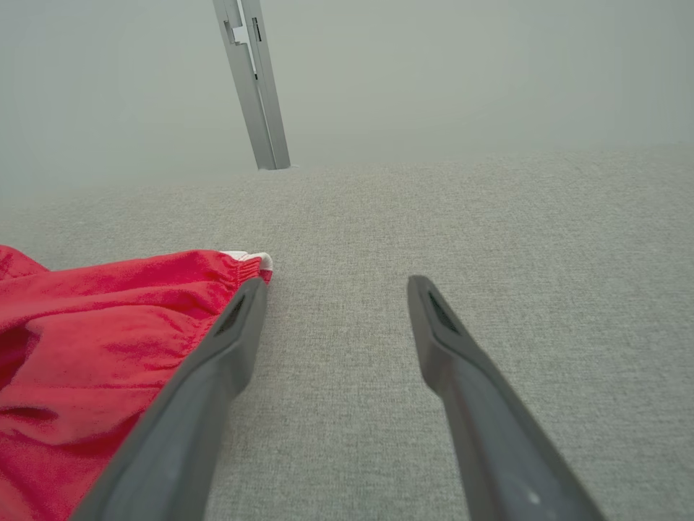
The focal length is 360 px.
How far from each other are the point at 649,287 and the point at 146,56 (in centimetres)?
76.8

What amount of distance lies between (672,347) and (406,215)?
177 millimetres

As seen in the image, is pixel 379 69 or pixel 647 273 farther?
pixel 379 69

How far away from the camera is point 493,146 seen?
2.227ft

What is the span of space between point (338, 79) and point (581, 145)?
456 mm

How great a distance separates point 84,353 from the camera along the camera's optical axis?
144 millimetres

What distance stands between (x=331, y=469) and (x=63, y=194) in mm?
478

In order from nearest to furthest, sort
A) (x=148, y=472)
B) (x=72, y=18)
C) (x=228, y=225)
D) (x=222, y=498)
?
1. (x=148, y=472)
2. (x=222, y=498)
3. (x=228, y=225)
4. (x=72, y=18)

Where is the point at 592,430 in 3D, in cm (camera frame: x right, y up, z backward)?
(10.6, -7.4, -15.8)

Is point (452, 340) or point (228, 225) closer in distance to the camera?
point (452, 340)

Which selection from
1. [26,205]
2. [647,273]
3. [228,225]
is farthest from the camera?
[26,205]

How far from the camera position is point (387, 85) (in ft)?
2.045

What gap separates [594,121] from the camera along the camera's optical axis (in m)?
0.641

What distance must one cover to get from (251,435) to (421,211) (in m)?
0.208

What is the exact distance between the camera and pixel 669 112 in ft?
2.049

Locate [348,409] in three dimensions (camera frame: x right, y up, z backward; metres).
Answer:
(0.001, -0.071, -0.170)

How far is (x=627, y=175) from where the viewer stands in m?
0.326

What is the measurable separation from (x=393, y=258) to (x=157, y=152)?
2.209ft

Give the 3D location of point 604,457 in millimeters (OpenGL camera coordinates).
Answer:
(106, -81, -150)

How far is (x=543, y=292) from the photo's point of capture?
0.713ft

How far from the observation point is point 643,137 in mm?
654

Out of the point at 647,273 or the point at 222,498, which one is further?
the point at 647,273

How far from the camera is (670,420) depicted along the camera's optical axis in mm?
159
